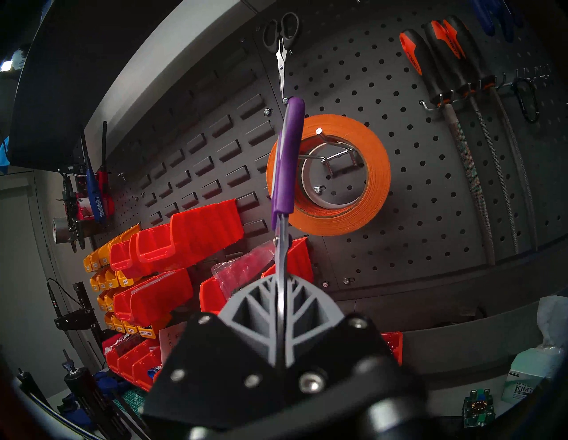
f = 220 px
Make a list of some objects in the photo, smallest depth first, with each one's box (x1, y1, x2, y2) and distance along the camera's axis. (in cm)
1. orange tape roll: [266, 114, 391, 236], 21.1 cm
2. file with black-orange handle: [399, 29, 452, 106], 21.5 cm
3. black handled scissors: [263, 12, 300, 100], 26.7 cm
4. red plastic bin: [381, 332, 403, 365], 27.8 cm
5. pink plastic bag: [211, 241, 275, 301], 28.6 cm
6. red plastic bin: [136, 199, 244, 271], 29.3 cm
7. red plastic bin: [261, 237, 314, 283], 30.9 cm
8. red plastic bin: [110, 233, 157, 278], 39.0 cm
9. red plastic bin: [114, 268, 193, 327], 39.7 cm
10. red plastic bin: [132, 347, 162, 392], 41.4 cm
11. red plastic bin: [118, 339, 159, 385], 46.1 cm
12. yellow plastic bin: [138, 314, 172, 339], 51.3 cm
13. yellow plastic bin: [105, 268, 120, 289], 57.0 cm
14. yellow plastic bin: [123, 321, 138, 334], 58.0 cm
15. yellow plastic bin: [112, 314, 126, 333], 62.8 cm
16. yellow plastic bin: [105, 312, 115, 331], 69.8 cm

